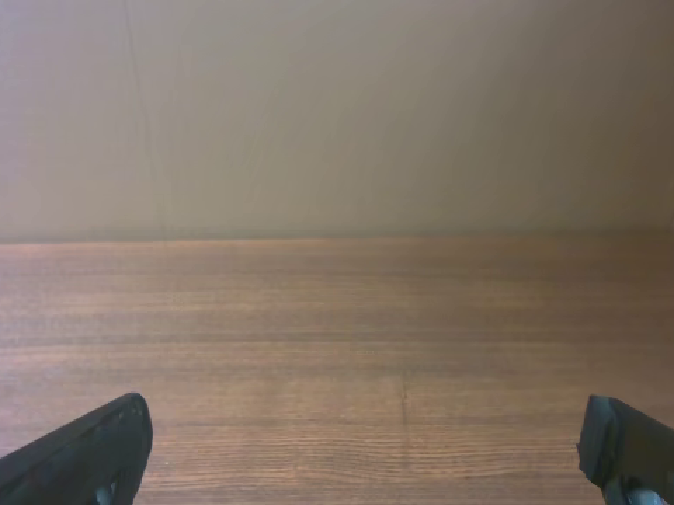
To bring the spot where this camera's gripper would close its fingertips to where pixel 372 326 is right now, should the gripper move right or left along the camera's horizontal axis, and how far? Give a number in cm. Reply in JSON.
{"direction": "right", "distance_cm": 2.8}

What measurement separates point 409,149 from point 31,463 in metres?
0.569

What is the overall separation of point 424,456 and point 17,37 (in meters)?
0.616

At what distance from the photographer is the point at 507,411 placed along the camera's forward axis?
0.336m

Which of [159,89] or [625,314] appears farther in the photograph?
[159,89]

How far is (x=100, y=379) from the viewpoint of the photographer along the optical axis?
1.271 ft

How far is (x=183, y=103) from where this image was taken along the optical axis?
22.49 inches

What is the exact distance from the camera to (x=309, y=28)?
53.2 cm

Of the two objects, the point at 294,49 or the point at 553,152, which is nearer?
the point at 294,49

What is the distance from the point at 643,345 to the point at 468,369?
6.85 inches

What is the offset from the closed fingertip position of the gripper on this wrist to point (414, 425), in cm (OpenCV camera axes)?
(5.0, 9.2, 23.4)

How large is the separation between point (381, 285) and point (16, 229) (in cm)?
50.5

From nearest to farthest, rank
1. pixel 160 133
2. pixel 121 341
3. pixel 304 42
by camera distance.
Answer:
pixel 121 341, pixel 304 42, pixel 160 133

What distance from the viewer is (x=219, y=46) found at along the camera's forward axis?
1.779ft

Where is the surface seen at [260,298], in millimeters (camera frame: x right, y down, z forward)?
(-80, 49, 496)

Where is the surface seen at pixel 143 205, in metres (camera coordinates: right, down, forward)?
(-0.256, -0.063, 0.630)

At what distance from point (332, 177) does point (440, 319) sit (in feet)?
0.841

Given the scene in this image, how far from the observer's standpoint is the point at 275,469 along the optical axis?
0.301m

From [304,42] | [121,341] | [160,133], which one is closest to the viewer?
[121,341]

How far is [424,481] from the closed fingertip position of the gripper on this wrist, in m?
0.227

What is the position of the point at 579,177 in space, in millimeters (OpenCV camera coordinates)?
(338, -105, 607)

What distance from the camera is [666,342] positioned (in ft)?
1.317

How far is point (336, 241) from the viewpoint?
61.8 cm

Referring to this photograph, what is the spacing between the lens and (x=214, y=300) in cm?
49.3

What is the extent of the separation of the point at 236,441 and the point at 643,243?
581 mm

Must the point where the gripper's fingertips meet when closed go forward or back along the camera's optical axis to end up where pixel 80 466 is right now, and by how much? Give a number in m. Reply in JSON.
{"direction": "back", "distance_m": 0.019}

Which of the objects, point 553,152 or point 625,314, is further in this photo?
point 553,152
